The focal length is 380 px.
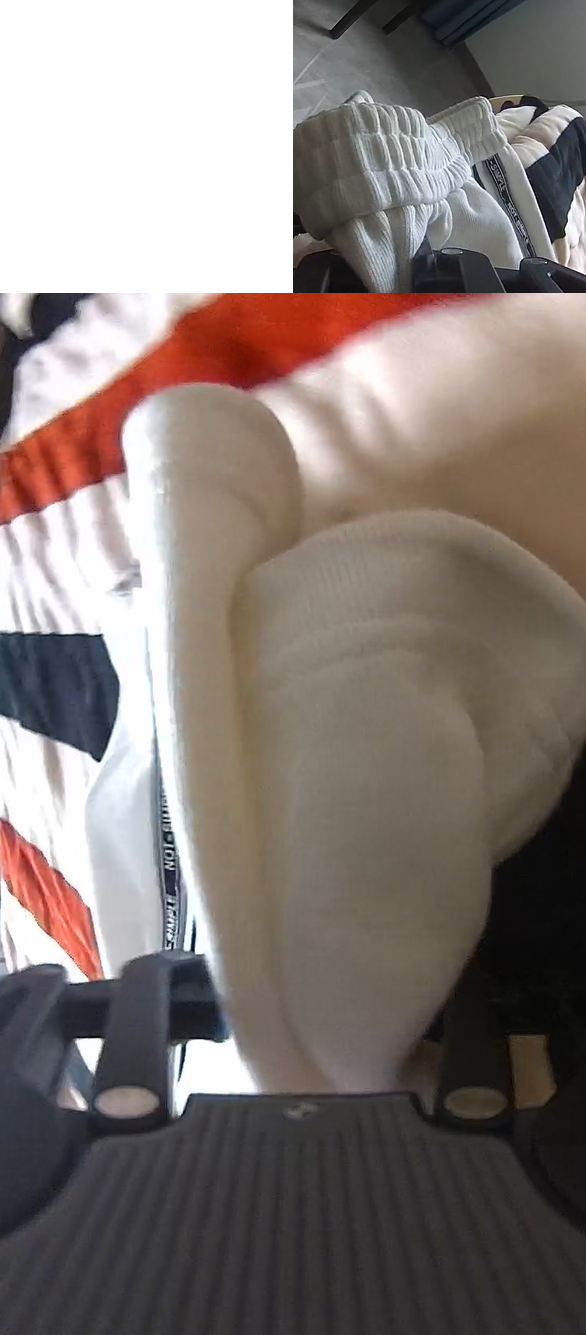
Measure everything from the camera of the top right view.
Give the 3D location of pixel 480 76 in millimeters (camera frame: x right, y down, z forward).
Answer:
(230, -386, 2106)

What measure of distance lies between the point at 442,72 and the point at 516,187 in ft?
5.458

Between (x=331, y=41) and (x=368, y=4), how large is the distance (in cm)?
21.4

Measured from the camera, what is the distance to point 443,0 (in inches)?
74.32

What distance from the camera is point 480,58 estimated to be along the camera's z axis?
2.056 m

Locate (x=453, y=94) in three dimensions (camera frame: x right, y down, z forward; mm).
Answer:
(72, -266, 1963)

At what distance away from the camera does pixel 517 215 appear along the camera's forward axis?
0.358 metres

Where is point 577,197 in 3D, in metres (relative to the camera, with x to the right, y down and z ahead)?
(0.220, 0.081, 0.580)

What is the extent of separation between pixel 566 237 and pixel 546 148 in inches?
5.21

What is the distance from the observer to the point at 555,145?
0.576 m

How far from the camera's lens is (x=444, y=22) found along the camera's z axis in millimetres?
1977

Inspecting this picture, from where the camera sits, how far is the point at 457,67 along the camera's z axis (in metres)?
2.134

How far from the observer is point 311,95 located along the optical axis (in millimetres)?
1253

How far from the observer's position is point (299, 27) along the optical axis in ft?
4.369

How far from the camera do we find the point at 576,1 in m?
1.750
